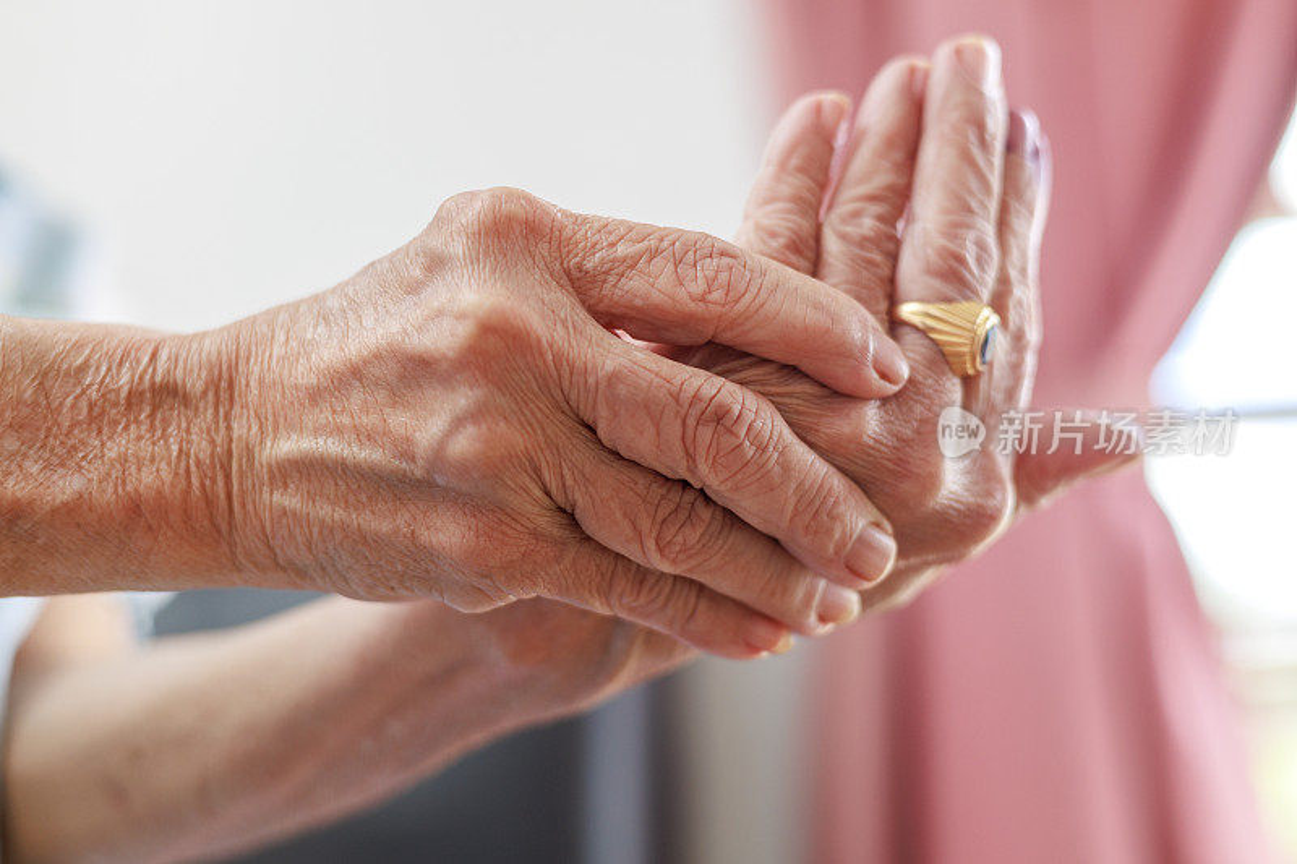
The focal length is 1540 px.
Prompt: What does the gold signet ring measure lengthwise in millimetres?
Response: 21

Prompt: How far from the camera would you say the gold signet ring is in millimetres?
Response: 311

